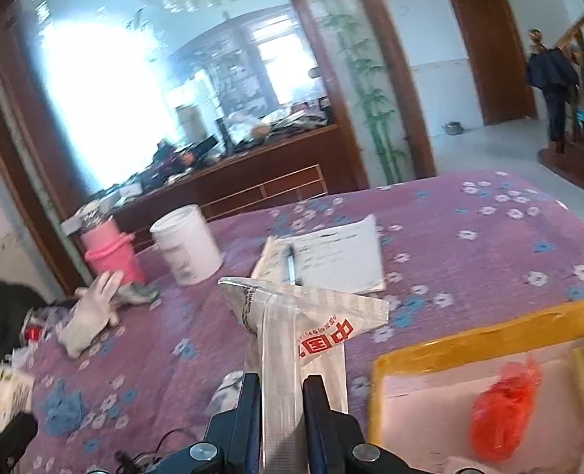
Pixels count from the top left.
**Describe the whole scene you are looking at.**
You are indoors at a table with a purple floral covering, with a white packet with red markings at your gripper and a yellow-rimmed box holding something red on the right. Further back on the table are a sheet of white paper with a pen-like object on it, a white cylinder and a pink container. Behind the table are bright windows, a cluttered wooden ledge and a doorway-like opening on the right.

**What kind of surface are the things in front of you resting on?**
A purple, floral-patterned tabletop

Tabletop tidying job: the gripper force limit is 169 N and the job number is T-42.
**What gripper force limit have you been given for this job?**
The gripper force limit is 169 N.

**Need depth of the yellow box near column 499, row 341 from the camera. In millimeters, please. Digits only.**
207

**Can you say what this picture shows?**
A white packet with red printing is at the gripper above a purple floral tabletop, with a yellow-rimmed box to the right and various items behind.

